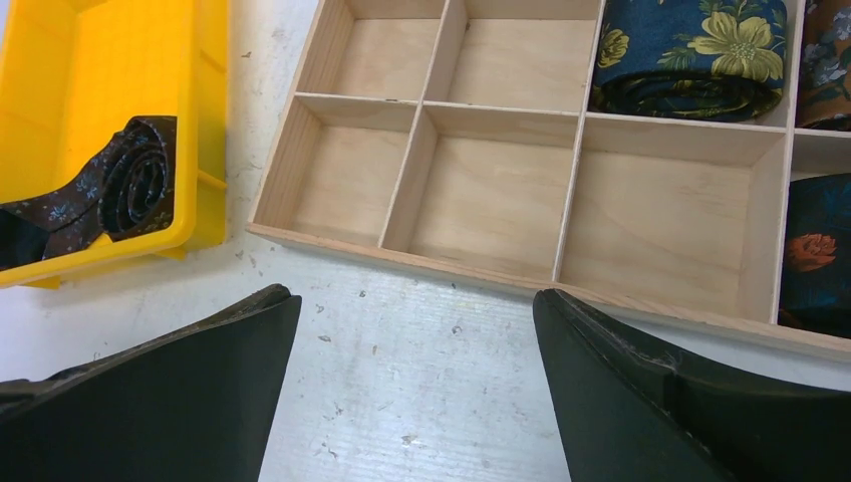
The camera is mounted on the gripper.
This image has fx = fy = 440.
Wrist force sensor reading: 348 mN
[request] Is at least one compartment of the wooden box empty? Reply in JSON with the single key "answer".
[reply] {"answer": "yes"}
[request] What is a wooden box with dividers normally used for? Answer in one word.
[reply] Storage
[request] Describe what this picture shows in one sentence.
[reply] Two dark gripper fingers are over a worn white surface, with a divided wooden box holding some rolled floral fabrics and a yellow plastic bin holding another piece of floral fabric.
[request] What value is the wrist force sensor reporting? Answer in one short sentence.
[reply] The wrist force sensor reads 348 mN.
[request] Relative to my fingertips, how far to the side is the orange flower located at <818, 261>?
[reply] 8.0 inches right
